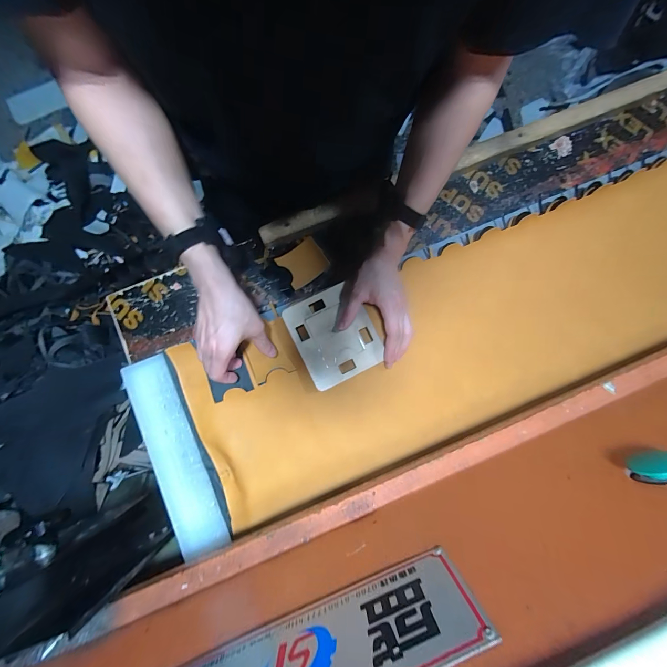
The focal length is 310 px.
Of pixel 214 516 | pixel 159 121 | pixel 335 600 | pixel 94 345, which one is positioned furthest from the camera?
pixel 94 345

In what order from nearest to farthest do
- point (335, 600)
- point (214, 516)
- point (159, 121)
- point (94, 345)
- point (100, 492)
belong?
1. point (335, 600)
2. point (159, 121)
3. point (214, 516)
4. point (100, 492)
5. point (94, 345)

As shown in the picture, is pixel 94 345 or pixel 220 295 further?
pixel 94 345

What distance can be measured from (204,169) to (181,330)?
267 mm

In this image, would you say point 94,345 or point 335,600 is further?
point 94,345

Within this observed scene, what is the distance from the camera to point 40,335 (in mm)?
951

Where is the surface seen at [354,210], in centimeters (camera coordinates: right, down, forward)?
(3.7, -21.6, 54.5)

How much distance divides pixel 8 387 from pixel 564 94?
273.1cm

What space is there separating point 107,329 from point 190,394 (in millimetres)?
839

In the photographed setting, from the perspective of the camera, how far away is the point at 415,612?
9.04 inches

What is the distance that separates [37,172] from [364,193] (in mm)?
1788

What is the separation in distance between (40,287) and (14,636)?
1175 mm

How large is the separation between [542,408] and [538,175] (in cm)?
45.9

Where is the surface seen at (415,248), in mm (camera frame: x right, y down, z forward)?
(153, -158, 577)

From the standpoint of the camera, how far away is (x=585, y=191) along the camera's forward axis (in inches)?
21.53

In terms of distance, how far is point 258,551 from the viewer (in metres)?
0.393

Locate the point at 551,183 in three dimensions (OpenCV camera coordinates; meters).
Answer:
(0.424, -0.291, 0.601)

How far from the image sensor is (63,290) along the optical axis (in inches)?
44.17

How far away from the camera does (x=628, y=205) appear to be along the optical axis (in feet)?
3.285

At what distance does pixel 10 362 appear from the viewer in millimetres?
948

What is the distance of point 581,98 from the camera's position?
63.01 inches

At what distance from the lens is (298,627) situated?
25.7 cm

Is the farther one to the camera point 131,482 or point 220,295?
point 131,482
